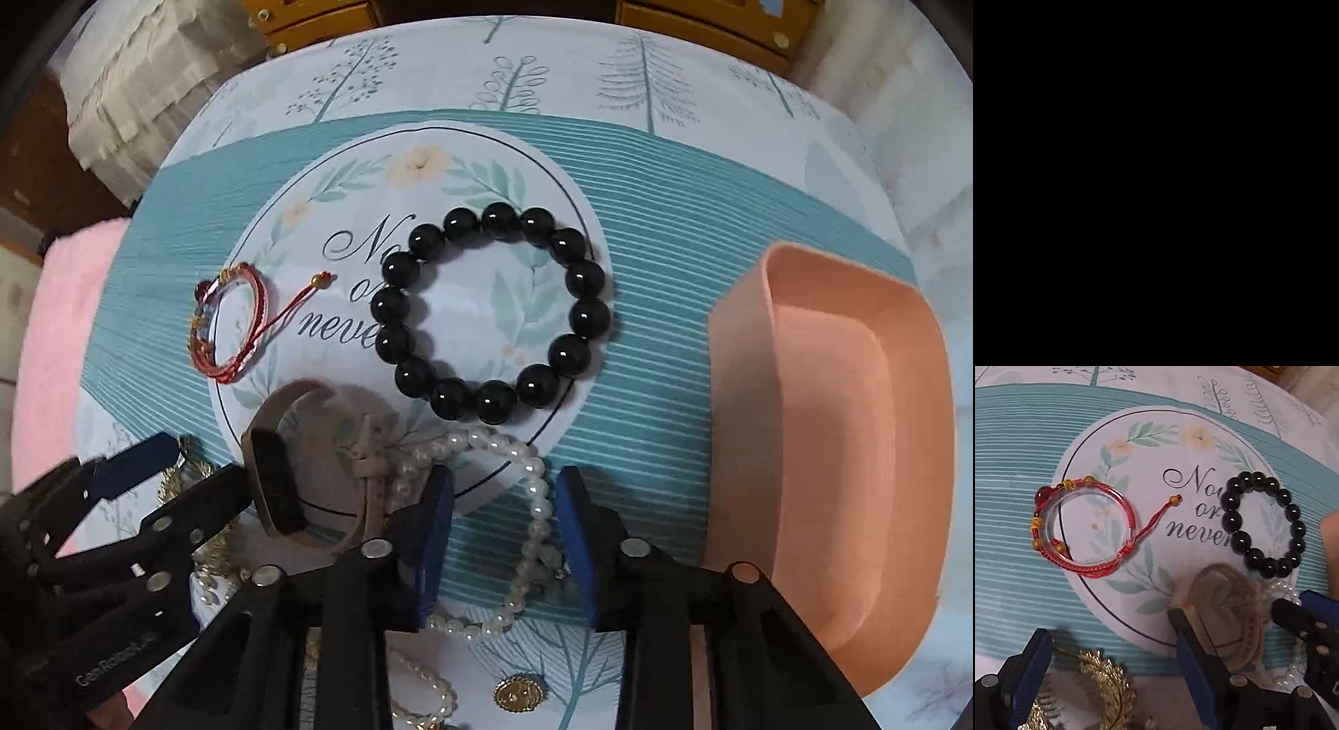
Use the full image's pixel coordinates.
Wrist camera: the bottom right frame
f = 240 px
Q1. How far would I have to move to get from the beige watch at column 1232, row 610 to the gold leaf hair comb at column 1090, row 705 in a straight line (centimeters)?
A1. 10.9 cm

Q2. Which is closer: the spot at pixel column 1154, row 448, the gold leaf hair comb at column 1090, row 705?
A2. the gold leaf hair comb at column 1090, row 705

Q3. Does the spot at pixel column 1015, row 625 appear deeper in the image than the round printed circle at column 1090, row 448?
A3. no

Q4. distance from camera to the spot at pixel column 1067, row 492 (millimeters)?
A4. 146 mm

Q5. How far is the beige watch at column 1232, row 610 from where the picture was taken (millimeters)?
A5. 156 mm

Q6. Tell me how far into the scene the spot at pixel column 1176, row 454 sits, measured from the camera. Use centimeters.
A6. 18.1 cm

